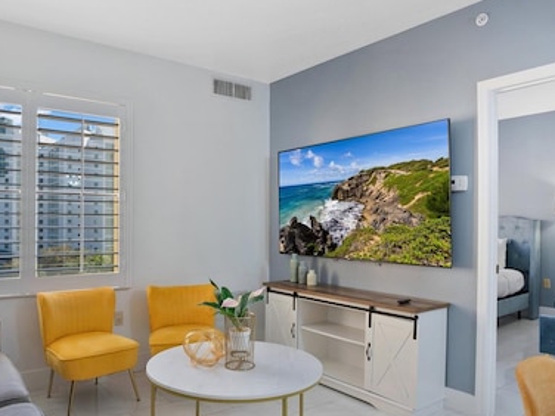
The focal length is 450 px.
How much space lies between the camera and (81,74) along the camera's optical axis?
3.51 m

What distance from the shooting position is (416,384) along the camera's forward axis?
2939 millimetres

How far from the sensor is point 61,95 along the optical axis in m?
3.40

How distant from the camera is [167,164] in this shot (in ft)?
12.9

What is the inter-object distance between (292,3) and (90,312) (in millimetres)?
2618

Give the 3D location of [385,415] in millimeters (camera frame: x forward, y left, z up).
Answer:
(3024, -719, -1392)

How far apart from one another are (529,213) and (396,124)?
3.75 metres

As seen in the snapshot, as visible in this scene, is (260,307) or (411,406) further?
(260,307)

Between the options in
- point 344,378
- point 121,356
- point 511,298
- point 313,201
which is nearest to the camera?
point 121,356

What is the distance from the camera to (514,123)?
254 inches

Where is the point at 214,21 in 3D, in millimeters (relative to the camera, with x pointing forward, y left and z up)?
(3274, 459, 1336)

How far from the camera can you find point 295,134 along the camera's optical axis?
441 centimetres

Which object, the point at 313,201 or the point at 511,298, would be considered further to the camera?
the point at 511,298

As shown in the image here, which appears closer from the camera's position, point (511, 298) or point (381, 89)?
point (381, 89)

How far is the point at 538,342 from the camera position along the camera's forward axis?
4995mm

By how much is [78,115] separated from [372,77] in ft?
7.76

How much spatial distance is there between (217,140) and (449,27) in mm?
2111

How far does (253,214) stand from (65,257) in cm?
184

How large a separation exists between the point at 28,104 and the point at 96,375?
2.03 meters

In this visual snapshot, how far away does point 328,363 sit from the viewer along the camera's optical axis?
3.77m

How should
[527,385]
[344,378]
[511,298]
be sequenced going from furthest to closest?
[511,298], [344,378], [527,385]

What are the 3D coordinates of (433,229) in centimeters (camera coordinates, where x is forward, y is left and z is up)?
(322, -107, -15)

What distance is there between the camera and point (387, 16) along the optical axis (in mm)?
3309
